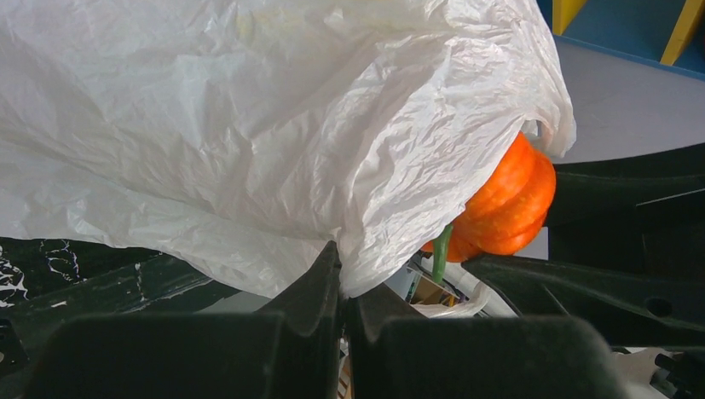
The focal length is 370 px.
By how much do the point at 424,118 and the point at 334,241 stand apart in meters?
0.05

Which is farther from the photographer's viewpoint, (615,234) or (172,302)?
(172,302)

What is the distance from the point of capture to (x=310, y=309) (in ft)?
0.26

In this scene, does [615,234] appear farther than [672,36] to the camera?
No

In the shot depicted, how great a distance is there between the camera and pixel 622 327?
175mm

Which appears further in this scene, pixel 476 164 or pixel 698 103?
pixel 698 103

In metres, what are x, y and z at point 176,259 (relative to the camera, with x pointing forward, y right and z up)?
(0.435, -0.211, -0.072)

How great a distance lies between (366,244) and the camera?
107 millimetres

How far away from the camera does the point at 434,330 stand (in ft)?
0.11

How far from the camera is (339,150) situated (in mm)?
121

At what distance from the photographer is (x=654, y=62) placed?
0.45 metres

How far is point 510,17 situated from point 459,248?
10.5 cm

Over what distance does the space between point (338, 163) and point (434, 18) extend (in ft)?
0.20

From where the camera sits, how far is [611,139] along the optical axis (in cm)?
63.2

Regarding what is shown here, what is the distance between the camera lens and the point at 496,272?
0.18 m

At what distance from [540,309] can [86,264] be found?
40.0 centimetres

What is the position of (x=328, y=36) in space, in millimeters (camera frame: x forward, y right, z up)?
(138, -9, 61)

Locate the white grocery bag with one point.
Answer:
(250, 124)
